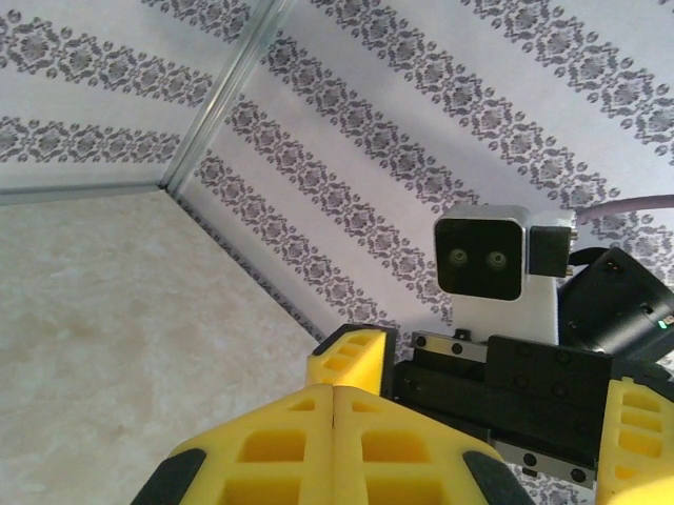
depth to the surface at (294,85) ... 0.754 meters
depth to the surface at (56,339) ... 0.458 meters
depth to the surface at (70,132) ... 0.610 meters
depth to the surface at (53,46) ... 0.506 meters
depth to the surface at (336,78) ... 0.724 meters
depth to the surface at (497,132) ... 0.651 meters
